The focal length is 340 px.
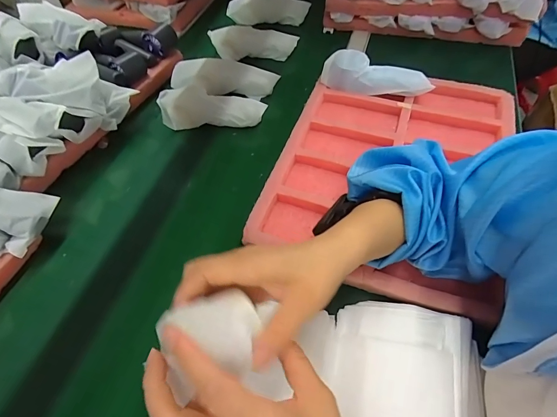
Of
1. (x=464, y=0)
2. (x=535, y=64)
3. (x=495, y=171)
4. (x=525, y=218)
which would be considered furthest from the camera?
(x=535, y=64)

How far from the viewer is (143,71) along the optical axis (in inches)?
26.78

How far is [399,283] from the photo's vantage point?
0.404 meters

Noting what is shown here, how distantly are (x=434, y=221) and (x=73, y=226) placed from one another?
1.799ft

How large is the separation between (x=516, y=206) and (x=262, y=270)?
0.215 m

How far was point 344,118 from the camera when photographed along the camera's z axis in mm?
592

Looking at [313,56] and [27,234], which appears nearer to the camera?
[27,234]

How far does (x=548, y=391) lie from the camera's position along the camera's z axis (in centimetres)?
24.8

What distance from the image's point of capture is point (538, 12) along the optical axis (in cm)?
66.3

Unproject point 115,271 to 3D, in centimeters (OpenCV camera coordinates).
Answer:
(-23.6, 9.1, 49.0)

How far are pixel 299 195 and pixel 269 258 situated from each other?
0.798ft

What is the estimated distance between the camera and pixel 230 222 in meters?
0.544

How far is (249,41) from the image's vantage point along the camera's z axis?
0.732m

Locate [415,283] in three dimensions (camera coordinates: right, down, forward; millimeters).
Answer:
(163, 89, 406)

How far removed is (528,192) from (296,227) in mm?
272

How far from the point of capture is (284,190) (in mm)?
488

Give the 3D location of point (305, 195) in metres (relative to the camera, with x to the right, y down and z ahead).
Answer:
(0.038, -0.019, 0.490)

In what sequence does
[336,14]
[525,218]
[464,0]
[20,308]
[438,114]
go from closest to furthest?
[525,218]
[20,308]
[438,114]
[464,0]
[336,14]

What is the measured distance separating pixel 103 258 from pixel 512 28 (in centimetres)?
89.1

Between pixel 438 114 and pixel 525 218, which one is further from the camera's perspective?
pixel 438 114

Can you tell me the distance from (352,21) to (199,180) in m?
0.543

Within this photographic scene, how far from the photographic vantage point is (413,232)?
34.9 centimetres

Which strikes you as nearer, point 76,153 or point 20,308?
point 20,308
